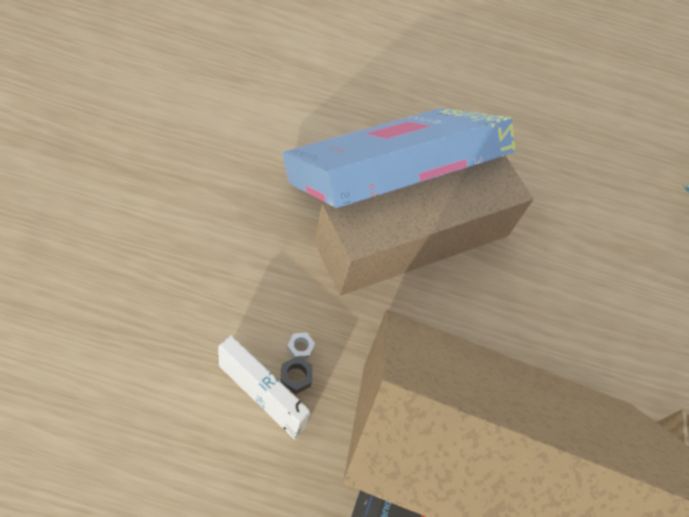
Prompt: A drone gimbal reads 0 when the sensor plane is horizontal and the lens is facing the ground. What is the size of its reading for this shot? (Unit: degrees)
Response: 29 deg

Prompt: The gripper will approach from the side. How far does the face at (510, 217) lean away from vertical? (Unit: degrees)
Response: 0 deg

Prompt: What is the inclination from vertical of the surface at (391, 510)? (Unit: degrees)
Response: 90 deg

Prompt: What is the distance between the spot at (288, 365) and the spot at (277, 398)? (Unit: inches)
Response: 1.3 in

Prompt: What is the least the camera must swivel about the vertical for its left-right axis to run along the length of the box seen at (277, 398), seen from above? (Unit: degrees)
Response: 42 deg

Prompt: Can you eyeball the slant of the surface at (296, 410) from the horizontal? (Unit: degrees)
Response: 1 deg

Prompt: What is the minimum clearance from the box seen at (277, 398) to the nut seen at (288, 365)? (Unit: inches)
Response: 0.3 in

